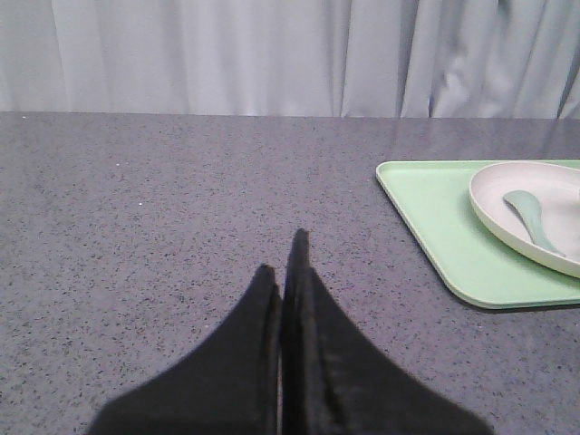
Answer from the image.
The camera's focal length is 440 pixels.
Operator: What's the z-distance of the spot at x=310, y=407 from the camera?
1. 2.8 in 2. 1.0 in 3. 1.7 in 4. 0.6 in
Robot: 1.
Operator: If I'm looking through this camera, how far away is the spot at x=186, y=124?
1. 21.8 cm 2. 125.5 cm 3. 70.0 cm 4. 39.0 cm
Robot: 3.
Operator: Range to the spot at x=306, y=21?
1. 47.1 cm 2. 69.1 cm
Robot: 2.
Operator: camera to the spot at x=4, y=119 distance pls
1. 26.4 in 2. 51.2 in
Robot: 1.
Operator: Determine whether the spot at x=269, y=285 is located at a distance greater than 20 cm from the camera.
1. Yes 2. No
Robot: 2.
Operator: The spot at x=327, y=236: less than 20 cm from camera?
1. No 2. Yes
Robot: 1.
